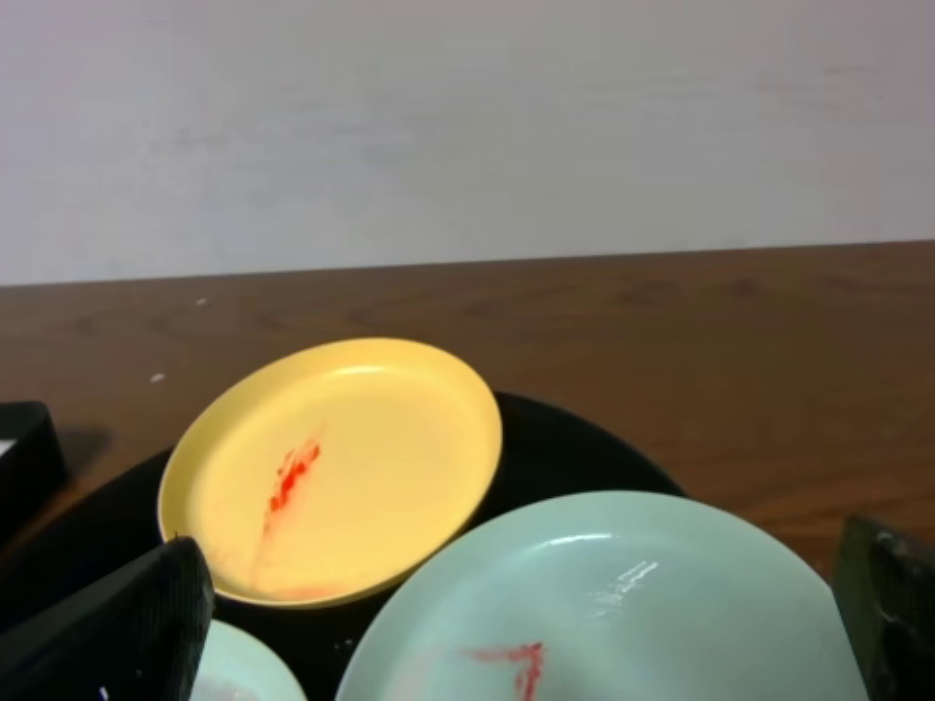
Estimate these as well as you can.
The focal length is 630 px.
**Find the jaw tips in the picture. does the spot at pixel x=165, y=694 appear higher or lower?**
lower

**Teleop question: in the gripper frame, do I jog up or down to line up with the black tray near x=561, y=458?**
down

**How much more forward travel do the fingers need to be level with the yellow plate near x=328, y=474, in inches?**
approximately 8.6 inches

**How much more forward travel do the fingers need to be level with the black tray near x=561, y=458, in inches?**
approximately 8.5 inches

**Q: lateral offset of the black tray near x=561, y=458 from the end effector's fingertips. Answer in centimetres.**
3.1 centimetres right

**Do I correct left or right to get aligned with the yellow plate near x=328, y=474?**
left

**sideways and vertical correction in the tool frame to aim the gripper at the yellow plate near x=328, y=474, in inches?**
3.9 inches left, 5.5 inches down

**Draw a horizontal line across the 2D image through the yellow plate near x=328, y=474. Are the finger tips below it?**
yes

